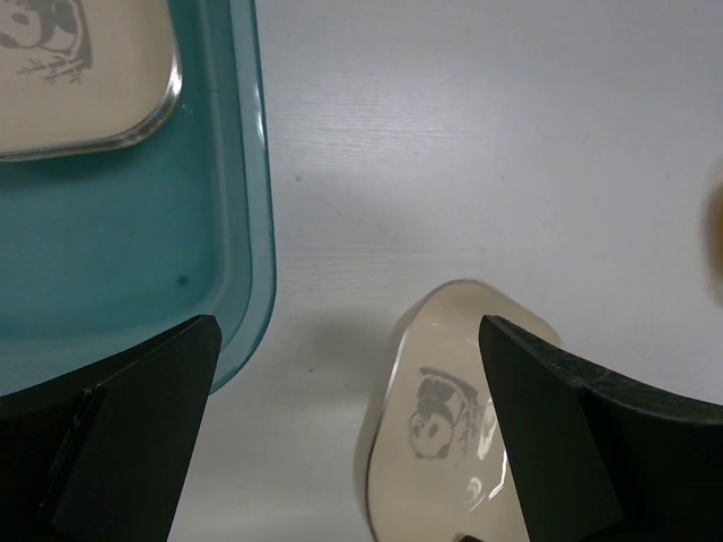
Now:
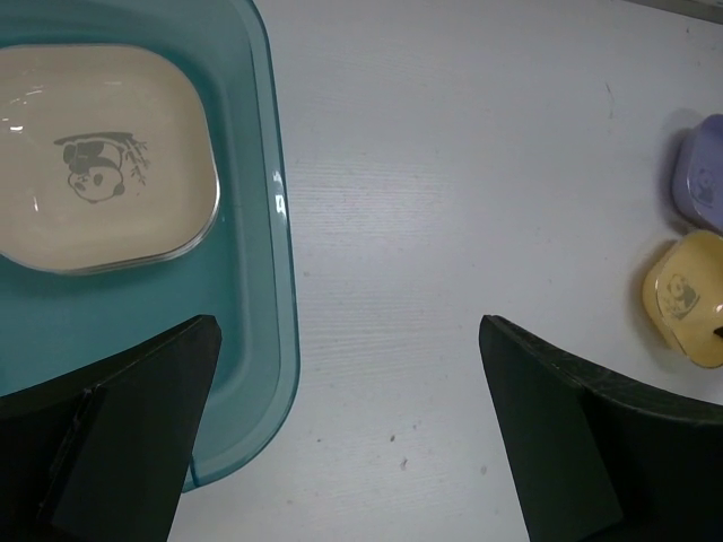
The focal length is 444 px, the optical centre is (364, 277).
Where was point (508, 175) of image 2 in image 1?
[557, 66]
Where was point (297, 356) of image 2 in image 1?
[274, 271]
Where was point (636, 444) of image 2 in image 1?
on the gripper
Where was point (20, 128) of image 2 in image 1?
out of view
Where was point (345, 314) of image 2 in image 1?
[344, 228]
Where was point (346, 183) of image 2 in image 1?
[350, 66]
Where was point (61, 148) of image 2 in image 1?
out of view
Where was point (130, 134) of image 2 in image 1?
out of view
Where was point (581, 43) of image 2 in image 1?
out of view
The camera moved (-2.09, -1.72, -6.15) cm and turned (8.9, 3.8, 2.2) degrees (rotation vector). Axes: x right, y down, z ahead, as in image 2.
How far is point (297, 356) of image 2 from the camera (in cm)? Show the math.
Match in image 1: (274, 271)
Lens distortion: small
With the camera's turn undone = (274, 271) rotated by (-8.9, -3.8, -2.2) degrees = (243, 345)
Disparity in x = 243 - 297 = -54 px
Pixels from centre = 243 - 364 = -121 px
Depth = (focal length × move right - pixels from centre × move ahead) / disparity = (444 × (-2.09) - (-121) × (-6.15)) / (-54) = (-927.96 - 744.15) / (-54) = -1672.11 / (-54) = 31.0 cm
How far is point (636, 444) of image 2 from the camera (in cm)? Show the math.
Match in image 1: it moves with the camera, so can't triangulate
Depth ≈ 6.6 cm
